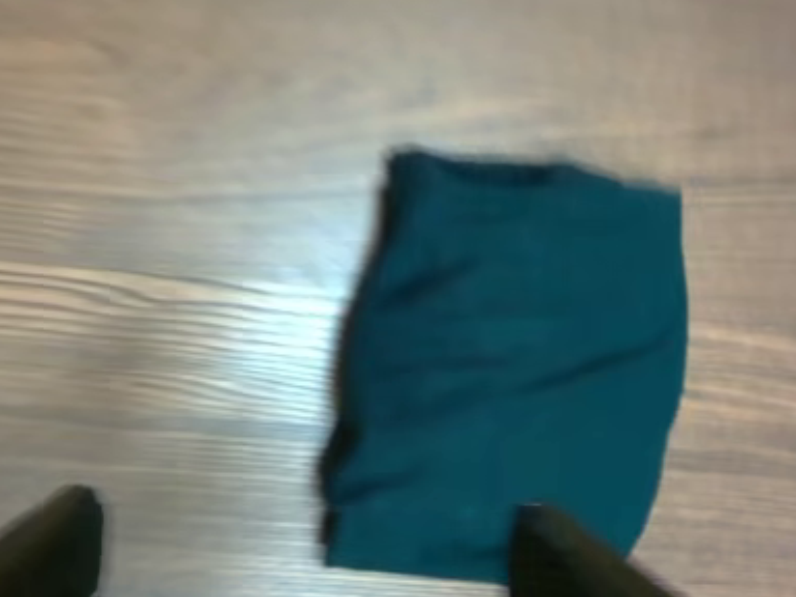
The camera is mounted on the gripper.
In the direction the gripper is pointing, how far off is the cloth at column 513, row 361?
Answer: Still 21.3 centimetres.
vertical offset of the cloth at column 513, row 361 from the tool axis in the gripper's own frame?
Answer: You'd move 11.0 centimetres down.
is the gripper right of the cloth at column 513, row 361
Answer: No
